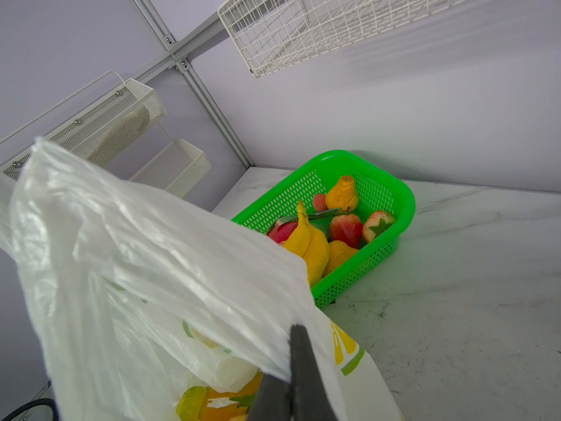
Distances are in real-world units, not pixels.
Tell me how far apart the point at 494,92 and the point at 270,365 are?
1.392 ft

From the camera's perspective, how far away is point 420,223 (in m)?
0.405

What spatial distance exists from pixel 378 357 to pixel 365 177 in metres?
0.267

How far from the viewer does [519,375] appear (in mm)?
245

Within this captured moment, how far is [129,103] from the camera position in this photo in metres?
0.616

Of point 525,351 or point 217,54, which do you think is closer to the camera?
point 525,351

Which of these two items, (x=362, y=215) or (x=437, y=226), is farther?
(x=362, y=215)

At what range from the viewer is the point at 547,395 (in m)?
0.229

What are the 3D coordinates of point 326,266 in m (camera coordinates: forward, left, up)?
(0.360, -0.071, -0.080)

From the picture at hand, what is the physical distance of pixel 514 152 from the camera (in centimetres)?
34.2

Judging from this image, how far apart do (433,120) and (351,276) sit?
27.9 centimetres

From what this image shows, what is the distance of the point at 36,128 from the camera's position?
1.745ft

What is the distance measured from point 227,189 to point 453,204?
688mm

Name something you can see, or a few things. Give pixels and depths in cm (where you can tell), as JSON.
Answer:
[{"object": "yellow pear", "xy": [342, 195], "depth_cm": 45.3}, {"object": "strawberry", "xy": [379, 225]}]

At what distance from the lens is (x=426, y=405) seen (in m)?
0.267

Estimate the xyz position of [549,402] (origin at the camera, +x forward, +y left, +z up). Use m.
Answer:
(0.226, -0.263, -0.175)

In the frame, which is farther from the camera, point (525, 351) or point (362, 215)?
point (362, 215)

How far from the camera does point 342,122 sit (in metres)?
0.505
